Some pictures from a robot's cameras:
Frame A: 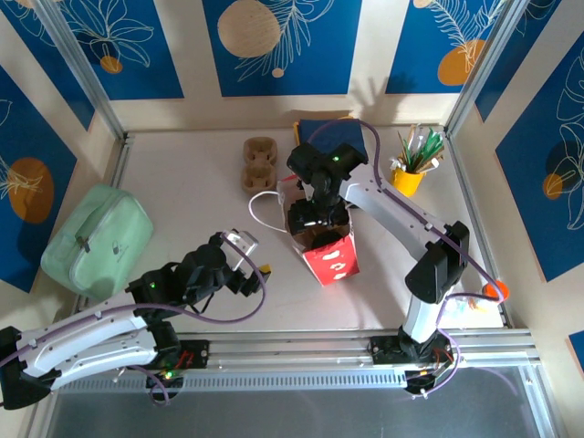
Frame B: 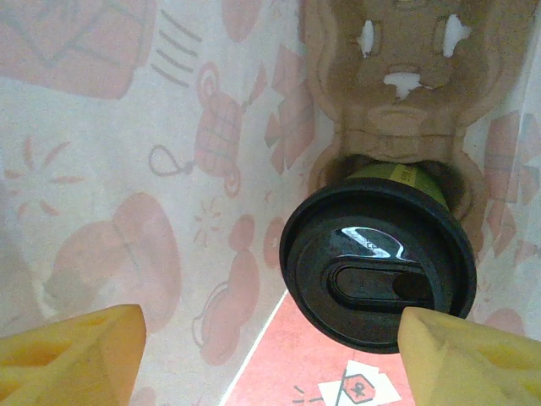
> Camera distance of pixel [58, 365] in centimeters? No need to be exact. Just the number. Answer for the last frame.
6
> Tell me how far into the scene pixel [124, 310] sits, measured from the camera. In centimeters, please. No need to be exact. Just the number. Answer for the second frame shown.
8
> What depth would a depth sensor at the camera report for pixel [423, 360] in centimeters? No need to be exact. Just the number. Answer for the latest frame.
8
